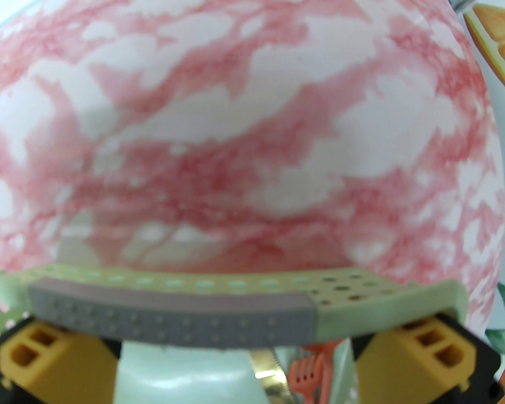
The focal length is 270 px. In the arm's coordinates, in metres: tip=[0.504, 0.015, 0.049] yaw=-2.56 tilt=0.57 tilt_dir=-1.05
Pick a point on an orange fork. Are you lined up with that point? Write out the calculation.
Orange fork: at (307, 377)
Going straight down, the gripper lands at: (238, 288)
Offset right in the picture ≈ 0.045 m
Offset up in the picture ≈ -0.069 m
Picture right, in the arm's axes = (cos(yaw), sin(yaw)) = (cos(-2.56), sin(-2.56)) = (-0.836, -0.549)
Picture up, in the arm's axes = (-sin(yaw), cos(yaw)) = (0.549, -0.836)
Move = offset right * picture right + offset up * picture up = 0.045 * (-0.836, -0.549) + (-0.069) * (0.549, -0.836) = (-0.076, 0.033) m
Target = tip + move = (0.504, 0.015) + (-0.076, 0.033) = (0.428, 0.048) m
Distance to move = sqrt((-0.076)^2 + 0.033^2) = 0.083 m
Lined up (within 0.02 m)? 0.083 >= 0.02, so no
